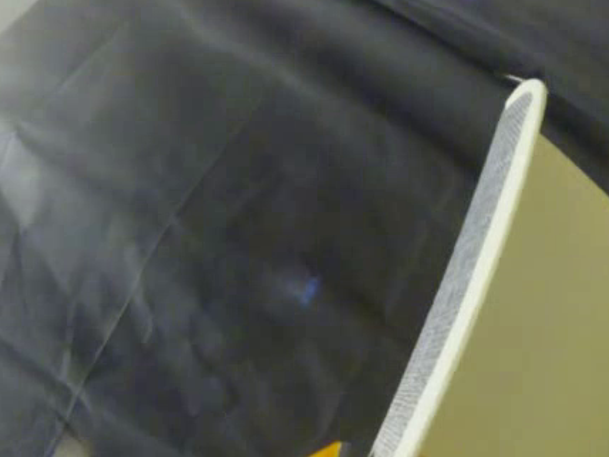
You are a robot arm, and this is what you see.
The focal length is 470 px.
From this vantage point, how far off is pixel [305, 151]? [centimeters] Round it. Pixel [305, 151] is at a depth of 81 cm.
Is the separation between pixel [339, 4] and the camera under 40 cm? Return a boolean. False
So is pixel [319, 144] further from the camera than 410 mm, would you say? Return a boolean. True
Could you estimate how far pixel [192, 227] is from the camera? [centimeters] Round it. Seen from the camera, pixel [192, 227] lies at a depth of 79 cm.
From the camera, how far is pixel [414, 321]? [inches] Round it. From the viewpoint of this photo, pixel [414, 321] is 29 in away.
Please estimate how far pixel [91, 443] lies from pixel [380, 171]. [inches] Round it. Going straight from pixel [91, 443] to pixel [380, 171] covers 29 in.
